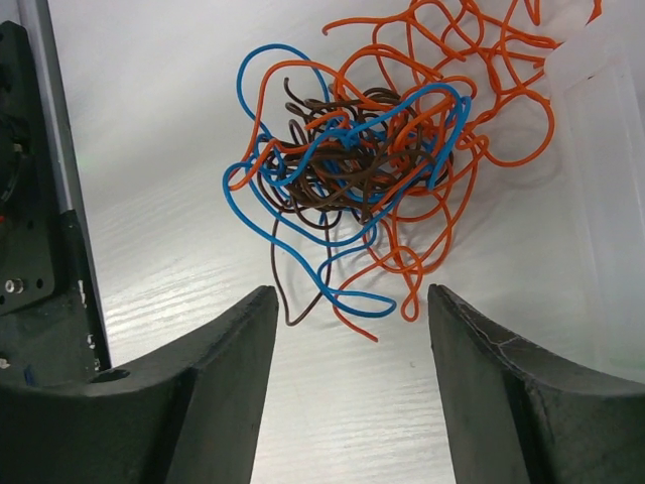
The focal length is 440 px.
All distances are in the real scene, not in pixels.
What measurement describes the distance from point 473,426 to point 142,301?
0.727 feet

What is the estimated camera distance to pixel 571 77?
0.449 feet

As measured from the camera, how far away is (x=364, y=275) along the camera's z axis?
20.3 cm

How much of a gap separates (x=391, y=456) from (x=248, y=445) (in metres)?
0.106

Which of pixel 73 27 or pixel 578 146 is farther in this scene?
pixel 73 27

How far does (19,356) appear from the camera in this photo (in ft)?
0.992

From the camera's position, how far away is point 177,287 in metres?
0.253

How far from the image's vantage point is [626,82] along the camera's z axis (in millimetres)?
123

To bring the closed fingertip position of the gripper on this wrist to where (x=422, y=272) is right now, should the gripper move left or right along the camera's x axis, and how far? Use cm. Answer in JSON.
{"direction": "right", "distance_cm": 3.5}

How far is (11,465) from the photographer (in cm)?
4.2

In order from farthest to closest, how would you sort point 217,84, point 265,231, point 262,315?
point 217,84 → point 265,231 → point 262,315

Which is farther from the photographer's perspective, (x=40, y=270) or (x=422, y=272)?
(x=40, y=270)

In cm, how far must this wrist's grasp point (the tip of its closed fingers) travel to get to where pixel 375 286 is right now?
5.3

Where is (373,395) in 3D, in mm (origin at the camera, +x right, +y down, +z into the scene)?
(24, 70, 198)

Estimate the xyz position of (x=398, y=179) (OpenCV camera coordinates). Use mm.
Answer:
(30, -24, 166)

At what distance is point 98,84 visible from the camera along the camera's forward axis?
29.1 centimetres

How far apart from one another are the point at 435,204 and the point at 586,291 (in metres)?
0.069

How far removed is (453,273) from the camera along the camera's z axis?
18.5 cm

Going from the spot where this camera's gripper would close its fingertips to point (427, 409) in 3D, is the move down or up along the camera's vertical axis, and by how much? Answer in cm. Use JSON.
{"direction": "down", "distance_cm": 5.6}

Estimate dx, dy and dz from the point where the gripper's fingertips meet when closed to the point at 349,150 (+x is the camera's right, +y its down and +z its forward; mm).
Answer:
(1, -52, 14)

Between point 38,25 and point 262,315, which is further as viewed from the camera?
point 38,25

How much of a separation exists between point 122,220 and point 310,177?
0.518 feet

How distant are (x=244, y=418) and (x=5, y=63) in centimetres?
33.4

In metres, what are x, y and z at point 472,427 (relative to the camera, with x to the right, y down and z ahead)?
(0.033, 0.040, 0.092)

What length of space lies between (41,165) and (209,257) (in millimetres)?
146

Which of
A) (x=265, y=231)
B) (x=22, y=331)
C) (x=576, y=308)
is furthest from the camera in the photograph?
(x=22, y=331)

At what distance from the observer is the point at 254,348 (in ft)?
0.382
